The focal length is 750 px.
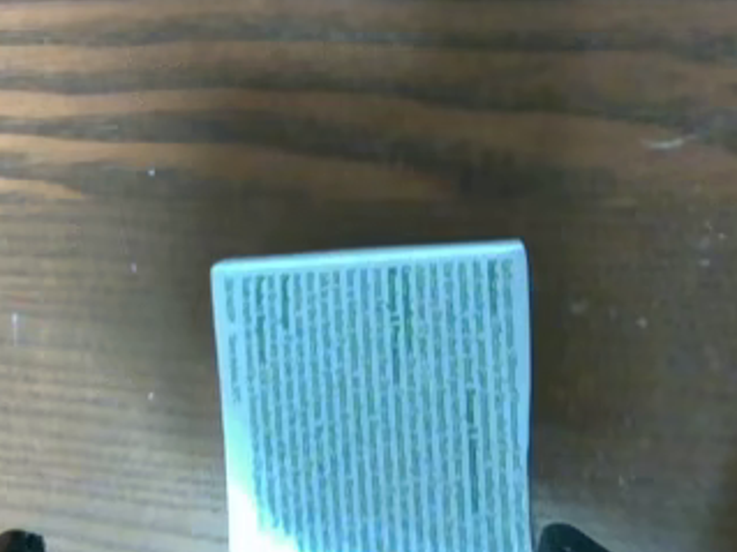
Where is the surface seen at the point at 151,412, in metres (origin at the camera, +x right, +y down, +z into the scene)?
(-0.045, 0.028, 0.151)

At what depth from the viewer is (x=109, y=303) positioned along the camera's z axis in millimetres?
151

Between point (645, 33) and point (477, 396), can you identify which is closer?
point (477, 396)

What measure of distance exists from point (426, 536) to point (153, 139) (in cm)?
9.2

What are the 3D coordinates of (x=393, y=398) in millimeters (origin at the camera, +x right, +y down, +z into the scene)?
(3, 19, 116)

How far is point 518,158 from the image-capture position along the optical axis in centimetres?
14.3

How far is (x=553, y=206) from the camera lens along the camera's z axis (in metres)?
0.14

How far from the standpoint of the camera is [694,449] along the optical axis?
0.14 meters

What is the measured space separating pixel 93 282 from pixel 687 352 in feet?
0.38

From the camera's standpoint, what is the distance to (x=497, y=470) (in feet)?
0.38

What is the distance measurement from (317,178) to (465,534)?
2.77 inches

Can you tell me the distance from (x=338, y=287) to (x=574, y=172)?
5.2 centimetres

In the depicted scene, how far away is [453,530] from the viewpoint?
0.381 feet

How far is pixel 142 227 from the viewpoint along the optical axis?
15.0 cm

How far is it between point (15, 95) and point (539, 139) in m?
0.11

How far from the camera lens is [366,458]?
0.383ft

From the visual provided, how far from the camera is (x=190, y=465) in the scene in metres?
0.15

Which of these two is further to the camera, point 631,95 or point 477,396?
point 631,95

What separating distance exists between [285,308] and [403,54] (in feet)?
0.19

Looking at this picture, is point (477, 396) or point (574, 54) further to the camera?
point (574, 54)

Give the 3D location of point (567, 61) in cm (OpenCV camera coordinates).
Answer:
(3.5, -3.9, 14.2)
